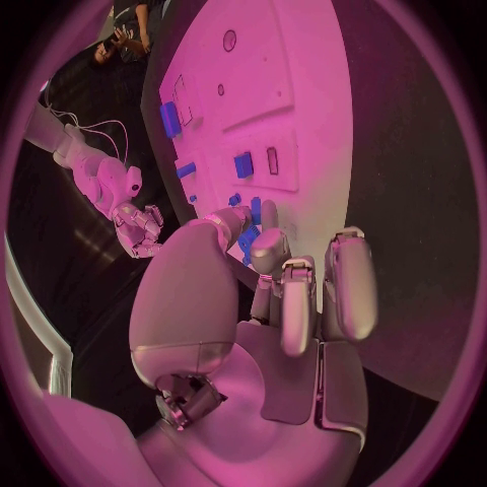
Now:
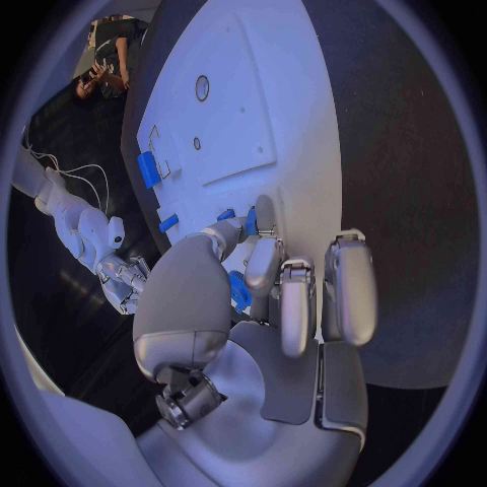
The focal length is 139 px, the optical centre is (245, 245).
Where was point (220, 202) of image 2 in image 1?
[238, 146]
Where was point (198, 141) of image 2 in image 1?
[222, 87]
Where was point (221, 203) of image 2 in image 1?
[239, 147]
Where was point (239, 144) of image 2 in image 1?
[261, 89]
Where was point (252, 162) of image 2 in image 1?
[271, 106]
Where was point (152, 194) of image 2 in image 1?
[171, 146]
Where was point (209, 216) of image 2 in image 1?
[226, 162]
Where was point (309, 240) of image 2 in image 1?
[321, 187]
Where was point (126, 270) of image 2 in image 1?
[141, 214]
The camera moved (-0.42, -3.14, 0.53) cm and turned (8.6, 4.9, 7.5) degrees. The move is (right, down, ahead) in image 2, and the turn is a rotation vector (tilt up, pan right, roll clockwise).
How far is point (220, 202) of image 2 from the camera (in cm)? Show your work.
In image 1: (238, 146)
Lens distortion: too large to triangulate
Depth ≈ 16.5 cm
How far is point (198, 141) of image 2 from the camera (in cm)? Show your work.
In image 1: (222, 87)
Lens distortion: too large to triangulate
Depth ≈ 14.0 cm
